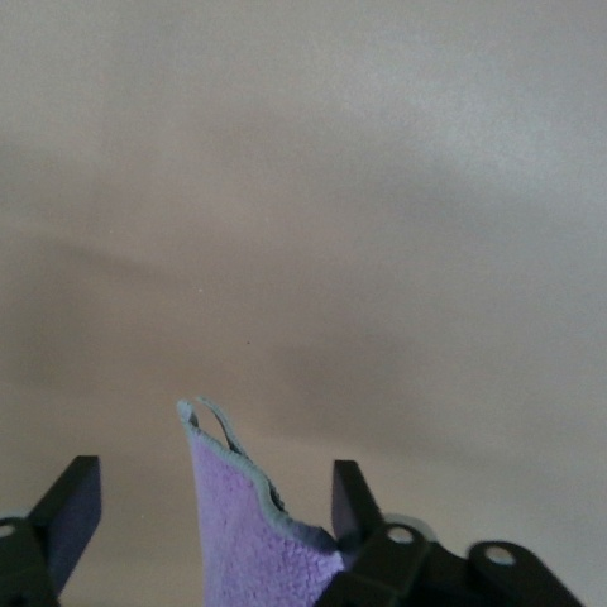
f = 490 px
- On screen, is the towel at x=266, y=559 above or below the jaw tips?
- The towel at x=266, y=559 appears below the jaw tips in the image.
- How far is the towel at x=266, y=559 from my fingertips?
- It measures 26 millimetres.
